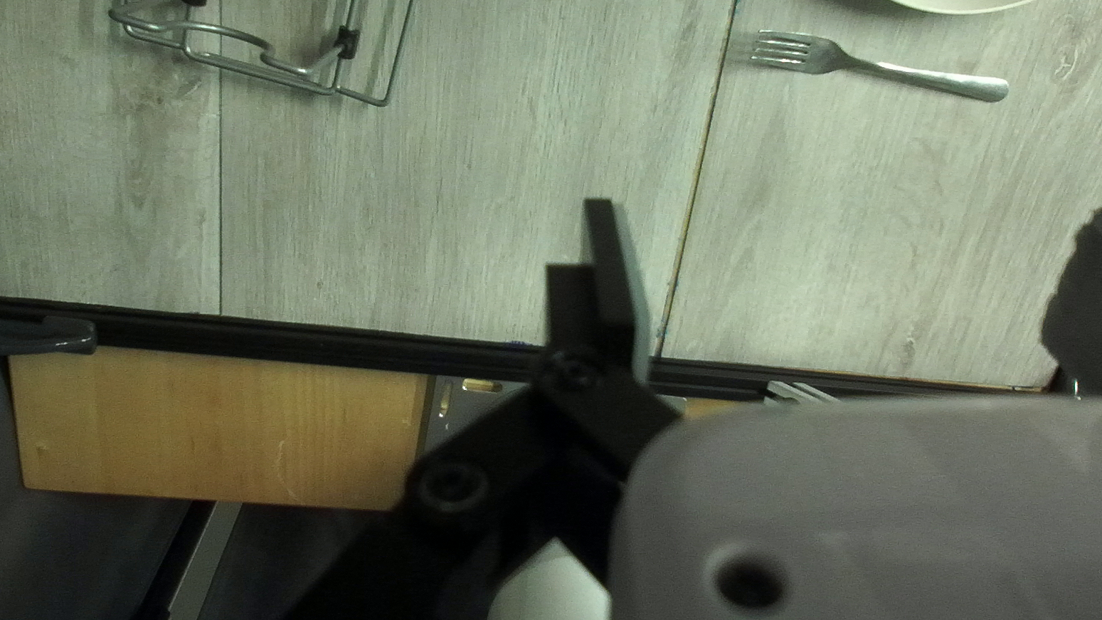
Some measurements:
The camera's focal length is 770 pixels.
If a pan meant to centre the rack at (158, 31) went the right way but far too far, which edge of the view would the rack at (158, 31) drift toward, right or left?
right

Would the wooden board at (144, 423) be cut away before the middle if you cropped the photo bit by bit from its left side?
yes

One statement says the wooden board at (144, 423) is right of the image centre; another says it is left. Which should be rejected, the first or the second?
the first

